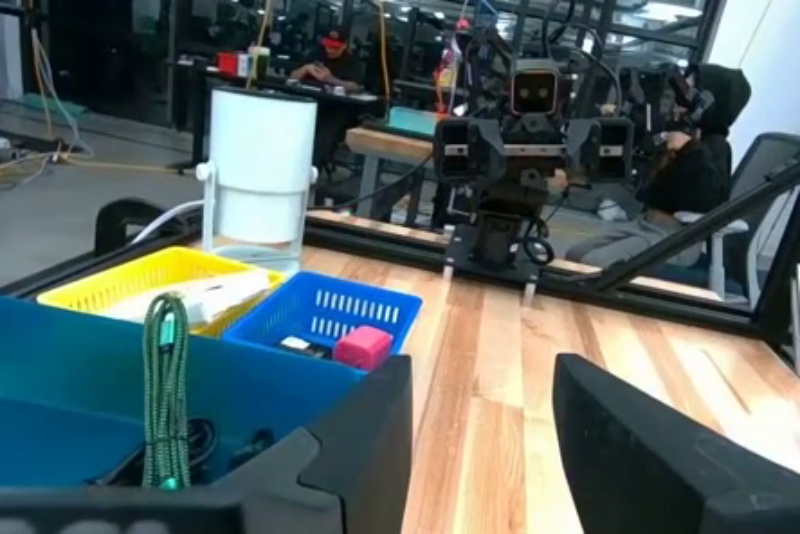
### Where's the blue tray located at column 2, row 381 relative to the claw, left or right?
left

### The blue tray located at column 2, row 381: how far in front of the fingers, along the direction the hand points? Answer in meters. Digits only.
0.226

